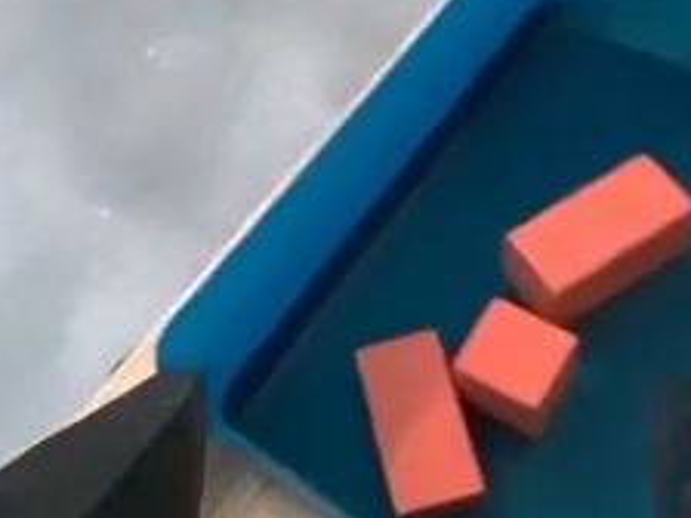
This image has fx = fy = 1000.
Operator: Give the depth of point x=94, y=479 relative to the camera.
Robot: 0.078 m
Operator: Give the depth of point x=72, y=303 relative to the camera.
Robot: 1.394 m
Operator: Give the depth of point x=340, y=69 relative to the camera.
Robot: 1.537 m
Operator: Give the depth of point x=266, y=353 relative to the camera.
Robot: 0.360 m
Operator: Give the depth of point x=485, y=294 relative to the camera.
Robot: 0.369 m
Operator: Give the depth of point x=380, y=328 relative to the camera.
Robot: 0.368 m
